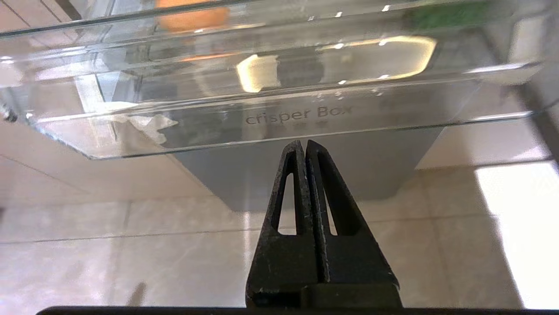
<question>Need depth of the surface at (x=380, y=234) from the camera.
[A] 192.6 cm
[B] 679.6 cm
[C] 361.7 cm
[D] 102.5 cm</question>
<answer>D</answer>
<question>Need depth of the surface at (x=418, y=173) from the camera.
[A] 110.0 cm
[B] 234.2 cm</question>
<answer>A</answer>
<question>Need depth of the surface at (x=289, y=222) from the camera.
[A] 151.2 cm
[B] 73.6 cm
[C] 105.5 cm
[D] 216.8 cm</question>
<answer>C</answer>
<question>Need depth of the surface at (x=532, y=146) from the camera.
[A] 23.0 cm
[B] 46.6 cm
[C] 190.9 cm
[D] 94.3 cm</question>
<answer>D</answer>
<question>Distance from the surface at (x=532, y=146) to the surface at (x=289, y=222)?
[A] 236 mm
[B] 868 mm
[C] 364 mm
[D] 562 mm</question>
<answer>B</answer>
